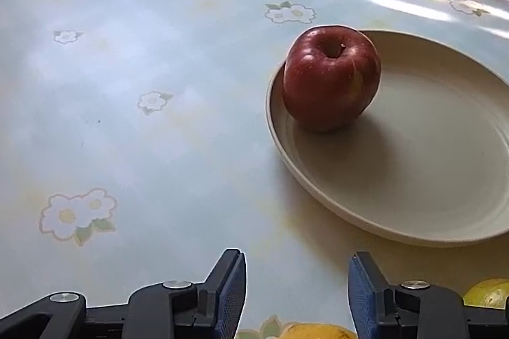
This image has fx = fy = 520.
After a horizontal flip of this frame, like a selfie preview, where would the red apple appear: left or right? Left.
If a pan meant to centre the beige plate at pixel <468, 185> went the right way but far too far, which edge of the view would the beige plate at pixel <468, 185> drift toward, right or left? Left.
